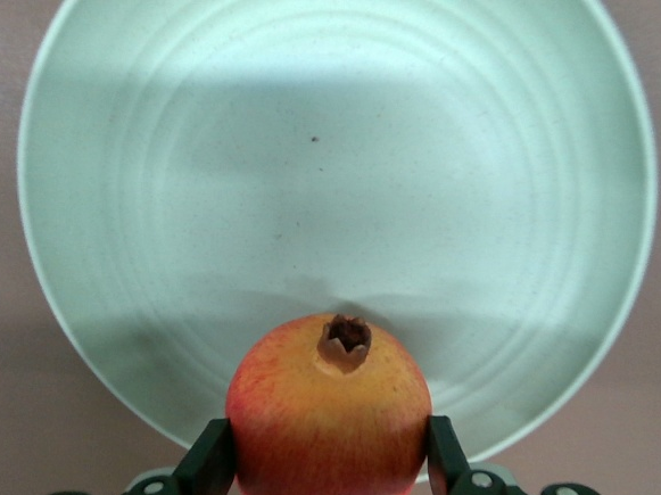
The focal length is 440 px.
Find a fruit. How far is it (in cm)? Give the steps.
Location: (330, 425)
Edges: (225, 411), (424, 443)
Size in pixels = √((424 − 225)² + (443 − 411)²) = 202 px
True size ≈ 6.6 cm
Distance from the camera = focal length × true size / size in pixels = 440 × 6.6 / 202 = 14.4 cm
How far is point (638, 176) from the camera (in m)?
0.15
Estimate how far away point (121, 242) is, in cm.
17.6
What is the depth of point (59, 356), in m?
0.20
